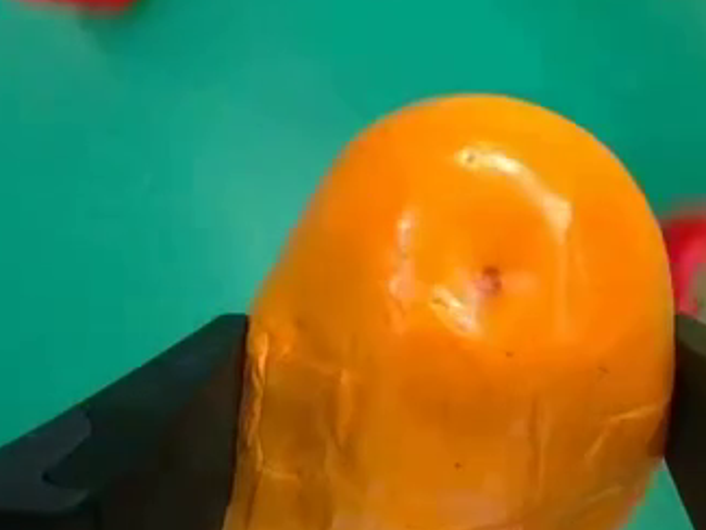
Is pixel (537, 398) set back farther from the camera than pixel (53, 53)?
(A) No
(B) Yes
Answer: (A)
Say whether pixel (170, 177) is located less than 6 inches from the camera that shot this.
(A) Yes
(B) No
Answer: (B)
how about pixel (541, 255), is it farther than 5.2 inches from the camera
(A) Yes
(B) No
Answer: (B)
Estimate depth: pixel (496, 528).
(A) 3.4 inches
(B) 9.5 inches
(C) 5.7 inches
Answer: (A)
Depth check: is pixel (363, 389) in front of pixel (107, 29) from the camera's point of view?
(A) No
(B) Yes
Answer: (B)
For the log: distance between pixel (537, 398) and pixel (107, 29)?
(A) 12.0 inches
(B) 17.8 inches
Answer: (A)
